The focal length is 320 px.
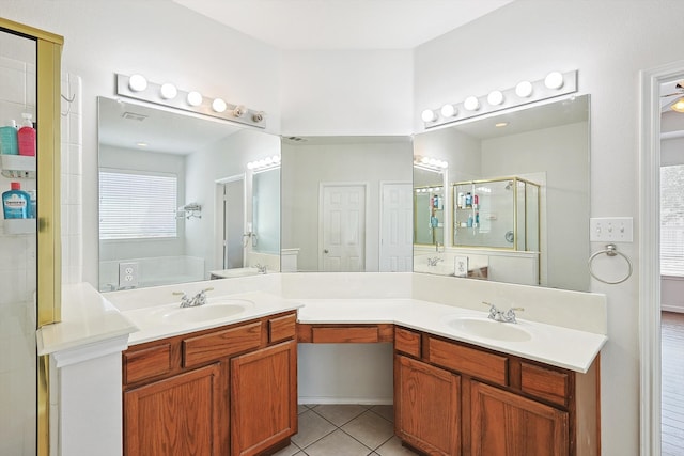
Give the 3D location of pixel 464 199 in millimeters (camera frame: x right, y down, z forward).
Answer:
(822, -194, 2164)

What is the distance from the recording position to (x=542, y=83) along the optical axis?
72.7 inches

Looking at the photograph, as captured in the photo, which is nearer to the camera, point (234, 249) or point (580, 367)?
point (580, 367)

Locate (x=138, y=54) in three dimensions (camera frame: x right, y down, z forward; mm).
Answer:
(-1180, -1003, 1867)

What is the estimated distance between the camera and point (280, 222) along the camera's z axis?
2445 mm

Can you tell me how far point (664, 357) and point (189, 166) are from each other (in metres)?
4.62

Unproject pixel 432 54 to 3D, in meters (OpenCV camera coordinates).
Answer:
(0.66, -1.26, 2.35)

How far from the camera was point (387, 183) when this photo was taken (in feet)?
8.02

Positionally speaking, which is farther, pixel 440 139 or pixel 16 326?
pixel 440 139

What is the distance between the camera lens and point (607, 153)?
1.64 m

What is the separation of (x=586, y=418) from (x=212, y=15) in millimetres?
3081

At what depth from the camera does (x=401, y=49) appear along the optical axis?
2457 mm

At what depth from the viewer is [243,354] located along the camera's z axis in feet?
5.72

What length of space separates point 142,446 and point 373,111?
94.7 inches

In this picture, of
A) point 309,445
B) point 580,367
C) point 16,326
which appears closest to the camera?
point 16,326

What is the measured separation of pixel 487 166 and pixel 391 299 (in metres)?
1.15

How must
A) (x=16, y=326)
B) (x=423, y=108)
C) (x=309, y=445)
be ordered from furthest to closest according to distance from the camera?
(x=423, y=108)
(x=309, y=445)
(x=16, y=326)

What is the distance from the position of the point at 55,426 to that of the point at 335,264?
1.79m

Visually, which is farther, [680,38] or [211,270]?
[211,270]

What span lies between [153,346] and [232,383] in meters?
0.46

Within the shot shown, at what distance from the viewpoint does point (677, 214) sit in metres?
4.50

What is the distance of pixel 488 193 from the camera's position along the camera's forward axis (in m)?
2.06

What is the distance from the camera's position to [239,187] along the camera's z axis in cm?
229
